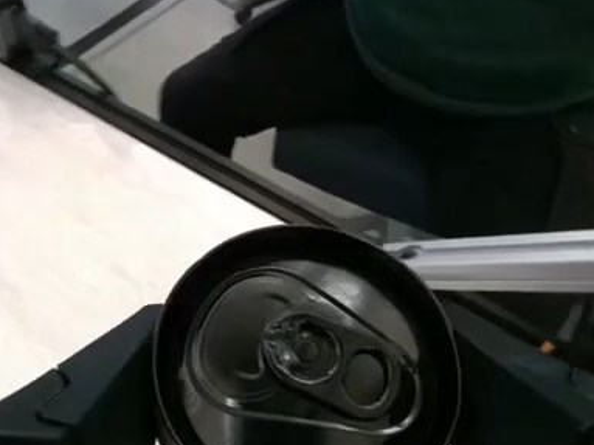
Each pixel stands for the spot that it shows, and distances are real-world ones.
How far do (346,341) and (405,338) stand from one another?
13mm

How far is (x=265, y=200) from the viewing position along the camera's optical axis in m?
0.300

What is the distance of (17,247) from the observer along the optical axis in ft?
0.865

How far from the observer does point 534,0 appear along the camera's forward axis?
498 mm

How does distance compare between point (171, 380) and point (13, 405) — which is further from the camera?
point (171, 380)

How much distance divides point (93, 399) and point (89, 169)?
268 millimetres

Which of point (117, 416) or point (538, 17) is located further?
point (538, 17)

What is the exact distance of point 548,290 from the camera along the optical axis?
0.232 m

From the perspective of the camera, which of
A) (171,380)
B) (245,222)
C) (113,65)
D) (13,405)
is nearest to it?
(13,405)

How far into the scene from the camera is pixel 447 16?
0.531m

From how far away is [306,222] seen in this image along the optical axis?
291 mm

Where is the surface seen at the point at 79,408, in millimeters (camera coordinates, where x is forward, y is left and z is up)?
(60, 27, -24)

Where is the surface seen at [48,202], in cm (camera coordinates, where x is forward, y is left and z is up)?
(28.5, 14.7, 1.2)

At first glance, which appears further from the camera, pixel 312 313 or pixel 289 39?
pixel 289 39

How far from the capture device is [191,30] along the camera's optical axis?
190.7 cm

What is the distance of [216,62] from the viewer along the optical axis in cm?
76.9

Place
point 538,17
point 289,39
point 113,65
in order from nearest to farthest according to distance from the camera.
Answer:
1. point 538,17
2. point 289,39
3. point 113,65

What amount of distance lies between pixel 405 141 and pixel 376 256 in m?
0.588

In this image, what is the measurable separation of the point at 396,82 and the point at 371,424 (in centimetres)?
57.7

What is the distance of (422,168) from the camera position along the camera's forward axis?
0.646 meters

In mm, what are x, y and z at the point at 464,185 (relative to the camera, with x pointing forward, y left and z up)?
(612, -195, 43)

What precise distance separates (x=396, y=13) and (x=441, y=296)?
0.393 m
